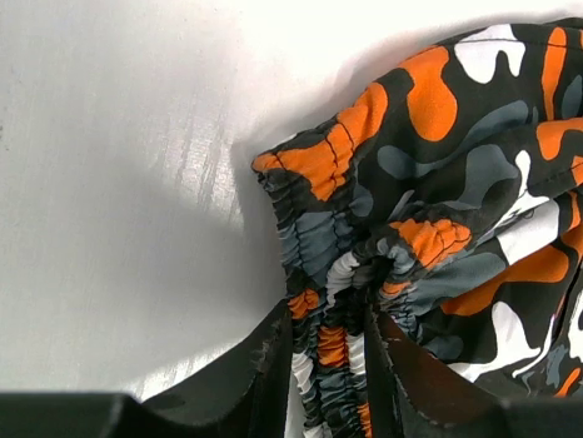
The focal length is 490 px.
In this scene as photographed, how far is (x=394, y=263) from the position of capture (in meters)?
0.141

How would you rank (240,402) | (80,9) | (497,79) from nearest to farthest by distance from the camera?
(240,402), (80,9), (497,79)

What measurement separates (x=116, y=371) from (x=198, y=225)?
43 mm

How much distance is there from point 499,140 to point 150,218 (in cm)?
11.3

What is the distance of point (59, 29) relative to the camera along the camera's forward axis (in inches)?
3.98

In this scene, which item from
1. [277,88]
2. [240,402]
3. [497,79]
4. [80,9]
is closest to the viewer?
[240,402]

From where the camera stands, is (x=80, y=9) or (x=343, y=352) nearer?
(x=80, y=9)

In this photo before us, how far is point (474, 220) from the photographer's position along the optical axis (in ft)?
0.473

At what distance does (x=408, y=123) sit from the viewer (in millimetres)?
156

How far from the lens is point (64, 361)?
11.8 centimetres

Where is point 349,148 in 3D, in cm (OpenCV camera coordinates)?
(1.7, -2.1, 14.4)

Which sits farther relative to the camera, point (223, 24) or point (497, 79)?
point (497, 79)

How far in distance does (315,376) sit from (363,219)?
2.09 inches

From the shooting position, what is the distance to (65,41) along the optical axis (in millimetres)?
102

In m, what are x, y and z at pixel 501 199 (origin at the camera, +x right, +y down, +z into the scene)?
(0.066, -0.006, 0.149)

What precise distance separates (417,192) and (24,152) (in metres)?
0.112

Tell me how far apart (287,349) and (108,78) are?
75mm

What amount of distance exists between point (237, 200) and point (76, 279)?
0.044m

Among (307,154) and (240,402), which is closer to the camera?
(240,402)

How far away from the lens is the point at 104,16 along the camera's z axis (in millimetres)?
104

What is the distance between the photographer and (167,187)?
0.120 m

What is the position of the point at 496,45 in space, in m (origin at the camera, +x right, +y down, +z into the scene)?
(0.070, -0.060, 0.164)

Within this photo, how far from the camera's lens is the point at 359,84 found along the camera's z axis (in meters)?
0.148
